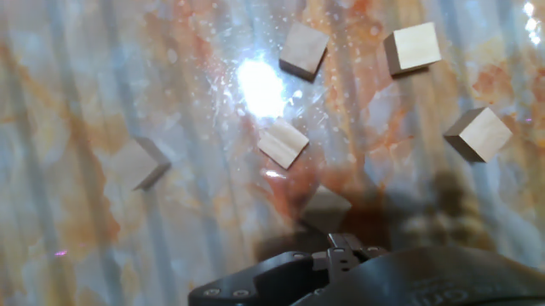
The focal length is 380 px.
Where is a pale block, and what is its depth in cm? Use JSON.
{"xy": [283, 143], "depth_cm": 29.2}
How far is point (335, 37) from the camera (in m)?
0.317
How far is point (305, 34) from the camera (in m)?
0.287
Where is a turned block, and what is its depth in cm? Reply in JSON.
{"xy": [140, 164], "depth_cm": 29.3}
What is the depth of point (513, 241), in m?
0.321
